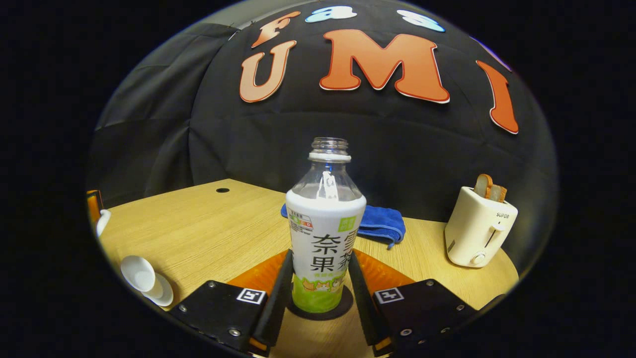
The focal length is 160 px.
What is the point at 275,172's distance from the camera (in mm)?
541

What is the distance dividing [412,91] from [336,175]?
375 millimetres

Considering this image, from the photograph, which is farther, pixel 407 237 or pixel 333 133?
pixel 333 133

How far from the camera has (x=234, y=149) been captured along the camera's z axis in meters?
0.59

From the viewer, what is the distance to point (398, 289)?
64mm

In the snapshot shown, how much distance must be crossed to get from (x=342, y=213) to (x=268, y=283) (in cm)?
7.4

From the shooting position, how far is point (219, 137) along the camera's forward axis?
0.57 meters

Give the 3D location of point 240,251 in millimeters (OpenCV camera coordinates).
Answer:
(-141, 140, 238)

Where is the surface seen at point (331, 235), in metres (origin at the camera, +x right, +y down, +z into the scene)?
(0.008, 0.036, 0.092)

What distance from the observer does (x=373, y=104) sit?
339 millimetres

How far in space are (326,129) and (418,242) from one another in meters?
0.40

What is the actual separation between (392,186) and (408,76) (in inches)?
13.40

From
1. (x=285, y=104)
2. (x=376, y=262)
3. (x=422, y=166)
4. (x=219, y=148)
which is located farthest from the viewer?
(x=219, y=148)

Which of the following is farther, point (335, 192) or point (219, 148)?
point (219, 148)

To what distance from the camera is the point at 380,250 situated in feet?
0.91

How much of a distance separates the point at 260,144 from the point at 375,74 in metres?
0.45

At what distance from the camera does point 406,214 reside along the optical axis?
405mm

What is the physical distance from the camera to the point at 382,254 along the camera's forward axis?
263mm

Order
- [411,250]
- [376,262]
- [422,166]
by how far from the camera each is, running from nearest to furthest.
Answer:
[376,262] < [411,250] < [422,166]

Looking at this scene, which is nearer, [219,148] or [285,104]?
[285,104]

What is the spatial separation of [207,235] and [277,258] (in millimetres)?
247

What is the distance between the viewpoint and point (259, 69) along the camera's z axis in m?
0.44

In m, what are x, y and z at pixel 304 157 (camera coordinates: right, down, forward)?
(-0.044, -0.089, 0.472)
